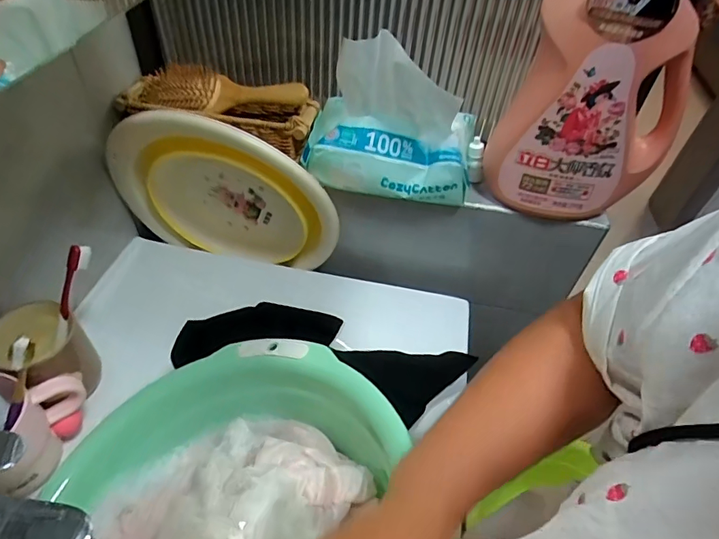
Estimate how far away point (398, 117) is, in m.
0.494
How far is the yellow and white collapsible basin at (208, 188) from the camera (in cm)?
59.9
